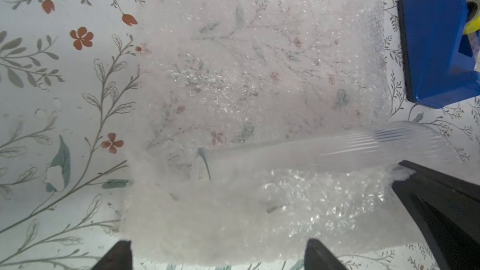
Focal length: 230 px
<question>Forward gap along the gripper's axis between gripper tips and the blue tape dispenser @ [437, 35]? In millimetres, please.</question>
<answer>approx. 249 millimetres</answer>
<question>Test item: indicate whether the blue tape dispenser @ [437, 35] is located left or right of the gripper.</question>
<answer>right</answer>
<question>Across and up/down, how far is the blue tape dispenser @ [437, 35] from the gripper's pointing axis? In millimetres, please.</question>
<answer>right: 271 millimetres, up: 43 millimetres</answer>
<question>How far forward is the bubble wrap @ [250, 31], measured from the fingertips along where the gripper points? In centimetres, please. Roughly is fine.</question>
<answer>approx. 18 centimetres</answer>
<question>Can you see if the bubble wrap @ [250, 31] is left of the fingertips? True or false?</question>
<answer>false</answer>
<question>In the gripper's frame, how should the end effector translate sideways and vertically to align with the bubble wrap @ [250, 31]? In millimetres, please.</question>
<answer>right: 24 millimetres, up: 56 millimetres</answer>
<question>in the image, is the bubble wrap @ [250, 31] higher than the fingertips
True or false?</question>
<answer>true</answer>
